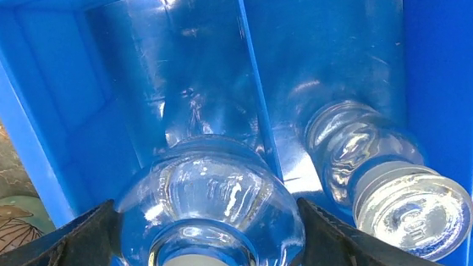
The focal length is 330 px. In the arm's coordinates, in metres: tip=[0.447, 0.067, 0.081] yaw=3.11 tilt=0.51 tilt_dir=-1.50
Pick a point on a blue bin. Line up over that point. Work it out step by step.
Blue bin: pixel (86, 49)
Spot straight below the gripper: (207, 207)
Error right in the picture ≈ -0.065 m
Error up in the picture ≈ 0.066 m
Picture right, in the arm's axes = (cos(yaw), sin(yaw)) = (cos(3.11), sin(3.11)) = (-1.000, 0.032)
Picture up, in the arm's axes = (-sin(yaw), cos(yaw)) = (-0.032, -1.000)
Move = error right × picture right + error up × picture up = -0.065 × (-1.000, 0.032) + 0.066 × (-0.032, -1.000) = (0.063, -0.068) m
New position = tip + move = (0.447, 0.067) + (0.063, -0.068) = (0.510, -0.001) m
Distance to move = √(0.063² + (-0.068)²) = 0.093 m
Lined up to begin with (within 0.02 m)? 0.093 ≥ 0.02, so no
